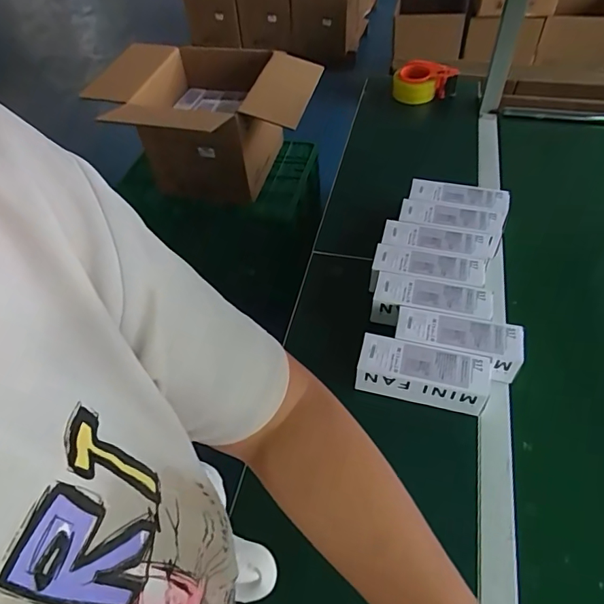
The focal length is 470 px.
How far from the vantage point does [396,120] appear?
1254 millimetres

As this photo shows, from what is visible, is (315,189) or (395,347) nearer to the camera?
(395,347)

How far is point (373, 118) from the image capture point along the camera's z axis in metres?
1.287

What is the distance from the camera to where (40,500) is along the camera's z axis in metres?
0.159

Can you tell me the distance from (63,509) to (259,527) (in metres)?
0.390

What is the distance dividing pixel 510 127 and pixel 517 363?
743 mm

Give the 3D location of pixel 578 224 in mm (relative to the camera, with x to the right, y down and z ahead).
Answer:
(802, -226, 1365)

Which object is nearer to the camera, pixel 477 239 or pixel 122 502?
pixel 122 502

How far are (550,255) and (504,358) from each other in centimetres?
101.4

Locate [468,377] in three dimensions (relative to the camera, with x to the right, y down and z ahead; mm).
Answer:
(220, 99, 620)

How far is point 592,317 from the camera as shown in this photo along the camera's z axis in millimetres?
1522

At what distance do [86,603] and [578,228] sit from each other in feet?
5.043

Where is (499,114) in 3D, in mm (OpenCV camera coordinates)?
(468, -444, 1116)

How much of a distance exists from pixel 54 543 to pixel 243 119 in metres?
1.343

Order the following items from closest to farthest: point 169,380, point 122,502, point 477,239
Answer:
point 122,502
point 169,380
point 477,239

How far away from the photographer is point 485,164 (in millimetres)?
1273

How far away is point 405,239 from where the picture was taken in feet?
2.616

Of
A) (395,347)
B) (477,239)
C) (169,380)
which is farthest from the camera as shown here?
(477,239)

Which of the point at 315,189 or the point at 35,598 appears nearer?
the point at 35,598

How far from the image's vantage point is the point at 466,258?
2.487 ft

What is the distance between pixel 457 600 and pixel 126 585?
0.214 m

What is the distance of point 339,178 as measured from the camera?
1370 mm

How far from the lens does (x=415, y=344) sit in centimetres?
66.2
